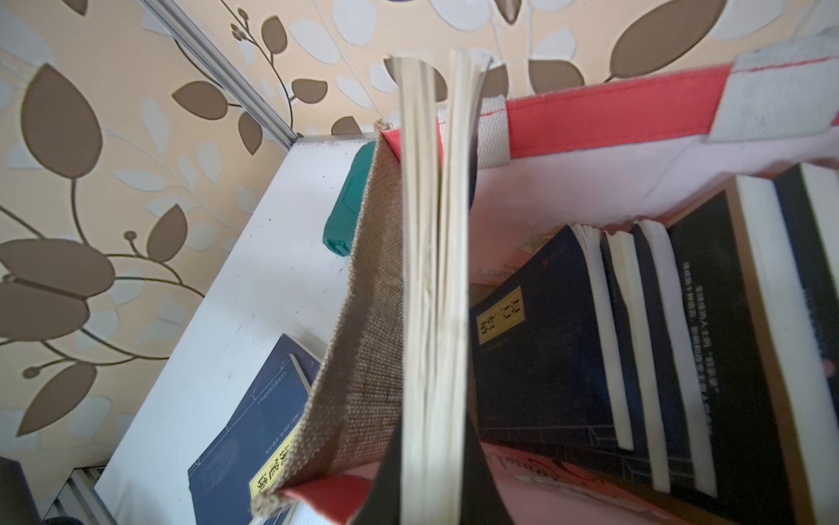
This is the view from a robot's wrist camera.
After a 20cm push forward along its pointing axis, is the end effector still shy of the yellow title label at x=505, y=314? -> no
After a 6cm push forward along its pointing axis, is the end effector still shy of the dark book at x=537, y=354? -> yes
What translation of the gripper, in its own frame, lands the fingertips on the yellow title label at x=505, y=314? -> 7.3cm to the right, 8.2cm down, 16.5cm forward
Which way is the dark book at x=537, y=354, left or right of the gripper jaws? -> right
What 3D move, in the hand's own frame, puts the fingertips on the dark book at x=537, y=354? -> 8.6cm to the right, 7.9cm down, 11.3cm forward
